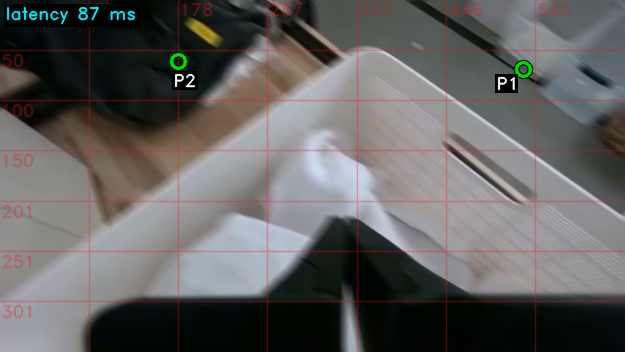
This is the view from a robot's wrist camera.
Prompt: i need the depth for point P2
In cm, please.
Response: 45.8 cm

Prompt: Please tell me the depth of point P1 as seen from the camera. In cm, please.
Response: 163.3 cm

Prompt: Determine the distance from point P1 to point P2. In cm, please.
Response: 178.0 cm

